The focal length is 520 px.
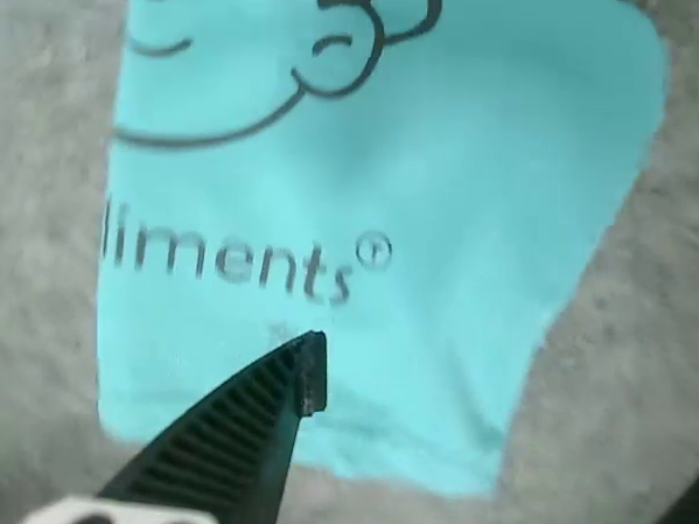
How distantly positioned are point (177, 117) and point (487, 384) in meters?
0.151

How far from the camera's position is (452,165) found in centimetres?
17.6

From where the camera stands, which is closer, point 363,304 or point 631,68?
point 631,68

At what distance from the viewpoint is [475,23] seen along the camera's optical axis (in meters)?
0.160

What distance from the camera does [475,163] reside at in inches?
6.92

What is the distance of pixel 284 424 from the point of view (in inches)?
4.12

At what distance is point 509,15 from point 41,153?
0.162m

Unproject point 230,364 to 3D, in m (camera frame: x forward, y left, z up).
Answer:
(0.213, 0.048, -0.041)

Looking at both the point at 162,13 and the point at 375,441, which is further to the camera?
the point at 375,441

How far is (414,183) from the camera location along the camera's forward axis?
0.180 metres

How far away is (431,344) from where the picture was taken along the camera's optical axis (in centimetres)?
20.3

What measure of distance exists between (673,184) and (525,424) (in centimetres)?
10.7

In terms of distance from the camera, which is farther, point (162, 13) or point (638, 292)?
point (638, 292)

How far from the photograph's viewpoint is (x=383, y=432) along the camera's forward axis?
221mm

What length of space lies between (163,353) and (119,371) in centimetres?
2.2

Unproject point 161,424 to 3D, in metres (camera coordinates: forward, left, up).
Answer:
(0.227, 0.080, -0.069)

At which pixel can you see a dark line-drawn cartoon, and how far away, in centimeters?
(319,41), 16.6 centimeters

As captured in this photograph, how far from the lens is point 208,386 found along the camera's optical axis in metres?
0.218
